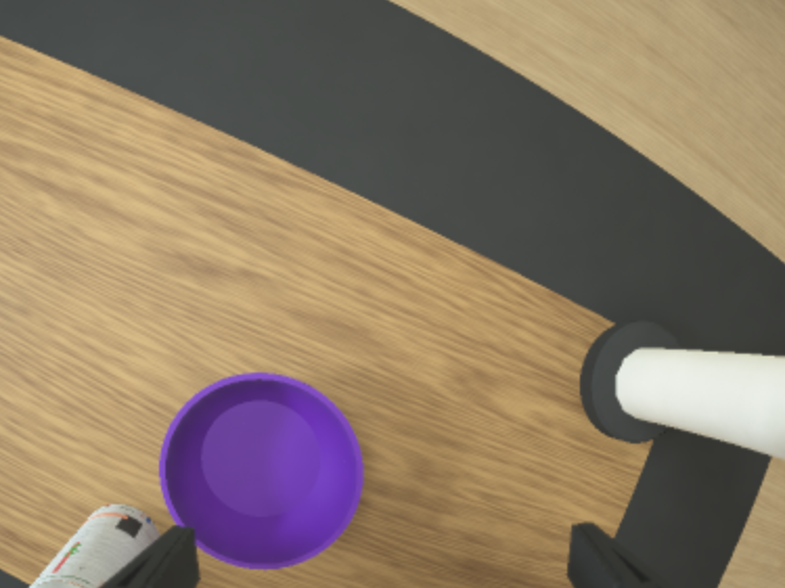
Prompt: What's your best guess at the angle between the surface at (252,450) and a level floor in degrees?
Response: 0°

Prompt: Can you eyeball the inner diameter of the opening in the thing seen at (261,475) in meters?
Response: 0.110 meters

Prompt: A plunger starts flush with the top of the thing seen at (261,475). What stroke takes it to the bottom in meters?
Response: 0.040 meters

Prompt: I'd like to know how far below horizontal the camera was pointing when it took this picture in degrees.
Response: 77°

